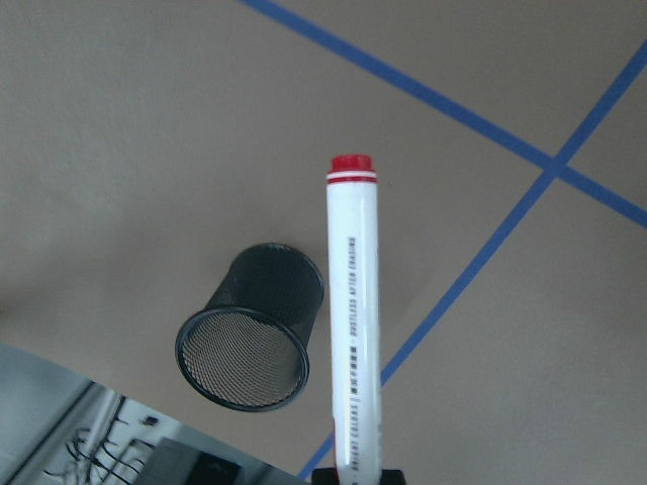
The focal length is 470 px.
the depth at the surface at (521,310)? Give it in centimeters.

Close to 38.4 centimeters.

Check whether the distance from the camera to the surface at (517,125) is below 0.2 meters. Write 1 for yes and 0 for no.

0

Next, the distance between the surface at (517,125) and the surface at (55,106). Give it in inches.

Around 12.6 inches.

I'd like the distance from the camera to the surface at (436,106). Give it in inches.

12.1 inches, roughly.

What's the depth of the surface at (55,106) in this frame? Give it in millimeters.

The camera is 332 millimeters from the surface at (55,106).

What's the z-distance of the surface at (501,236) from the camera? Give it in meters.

Looks like 0.351 meters.

